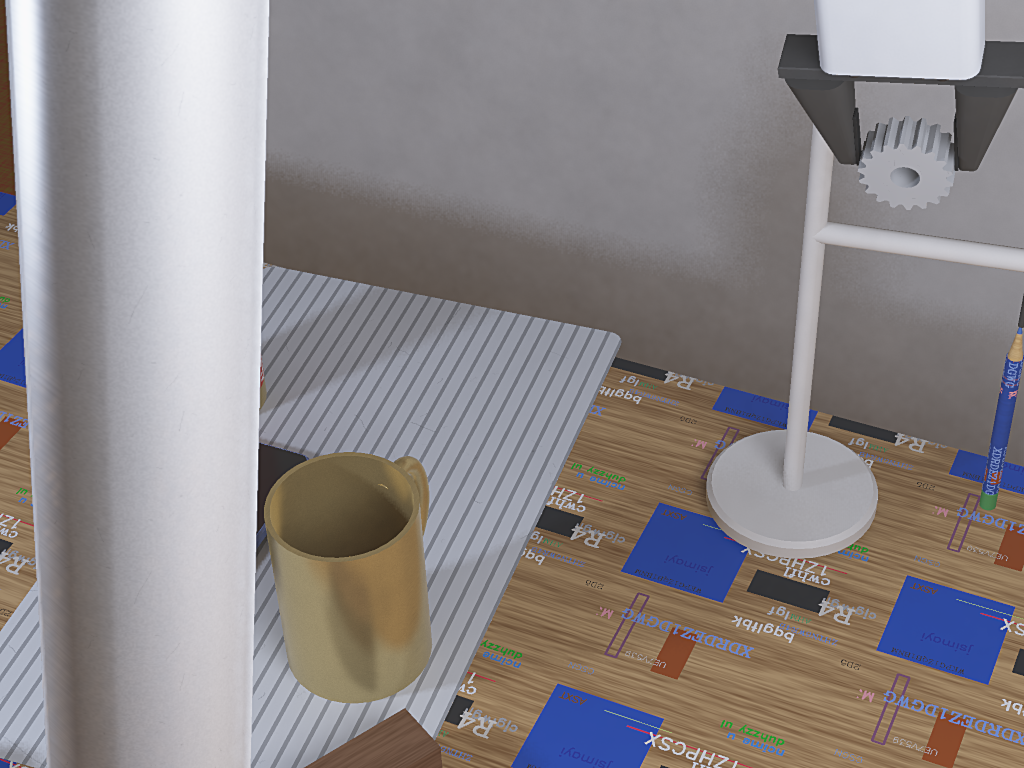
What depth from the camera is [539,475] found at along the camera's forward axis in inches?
46.21

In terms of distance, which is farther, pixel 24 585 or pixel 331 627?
pixel 24 585

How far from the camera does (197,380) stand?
0.448 metres

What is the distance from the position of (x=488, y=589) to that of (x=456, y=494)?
0.081 meters

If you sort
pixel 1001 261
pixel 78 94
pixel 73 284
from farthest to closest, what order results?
pixel 1001 261 → pixel 73 284 → pixel 78 94

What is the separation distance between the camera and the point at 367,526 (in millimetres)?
1064

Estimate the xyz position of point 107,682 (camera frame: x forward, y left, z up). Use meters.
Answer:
(0.492, 0.104, -0.077)

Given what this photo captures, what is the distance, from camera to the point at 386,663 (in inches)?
40.49

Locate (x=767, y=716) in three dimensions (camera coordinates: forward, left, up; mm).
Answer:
(1028, -137, -179)

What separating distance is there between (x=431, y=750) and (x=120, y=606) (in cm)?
52.6

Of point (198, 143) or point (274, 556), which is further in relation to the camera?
point (274, 556)

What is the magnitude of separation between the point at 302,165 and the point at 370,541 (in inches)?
28.22

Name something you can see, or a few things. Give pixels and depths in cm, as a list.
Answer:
- gear (907,163): 78.4 cm
- pen (1002,423): 104.5 cm

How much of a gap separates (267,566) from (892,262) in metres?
0.622

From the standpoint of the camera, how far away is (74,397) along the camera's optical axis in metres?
0.447

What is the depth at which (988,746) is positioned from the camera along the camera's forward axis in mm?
1008

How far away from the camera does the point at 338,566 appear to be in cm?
97.2

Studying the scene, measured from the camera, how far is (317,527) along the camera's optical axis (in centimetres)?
105.7
